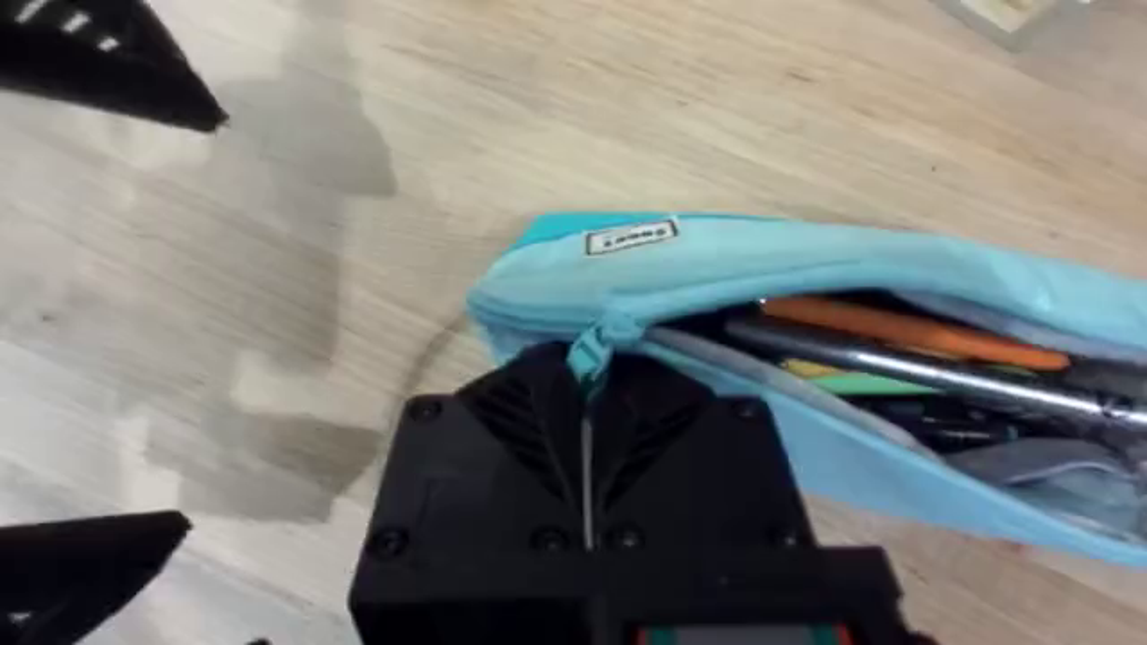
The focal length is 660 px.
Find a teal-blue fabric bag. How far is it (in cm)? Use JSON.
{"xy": [787, 285], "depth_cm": 19.3}
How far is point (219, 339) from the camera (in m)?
0.280
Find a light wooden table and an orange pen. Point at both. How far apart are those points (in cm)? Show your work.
Light wooden table: at (592, 108), depth ≈ 27.7 cm
Orange pen: at (896, 332), depth ≈ 22.3 cm
Gap in the image plane ≈ 13.9 cm
Depth gap = 27.7 - 22.3 = 5.4 cm
Distance = sqrt(gap in the image plane^2 + depth gap^2) = sqrt(13.9^2 + 5.4^2) = 14.9 cm
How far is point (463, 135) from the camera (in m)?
0.279
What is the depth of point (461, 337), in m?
0.275
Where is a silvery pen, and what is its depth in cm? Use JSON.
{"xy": [932, 373], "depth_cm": 22.4}
